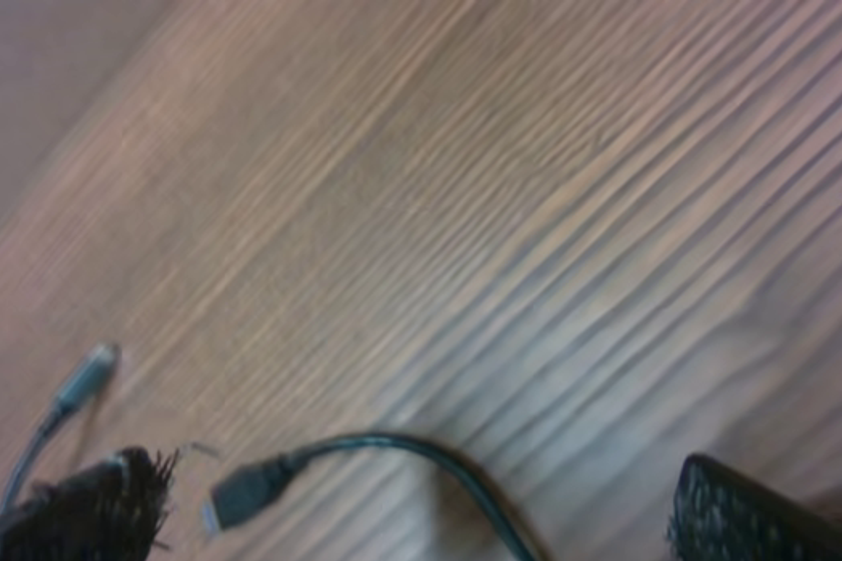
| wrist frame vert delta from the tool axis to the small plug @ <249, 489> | Down by 7.5 cm. |
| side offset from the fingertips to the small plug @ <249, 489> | Left by 6.5 cm. |
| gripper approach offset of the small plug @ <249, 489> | 7.0 cm. |
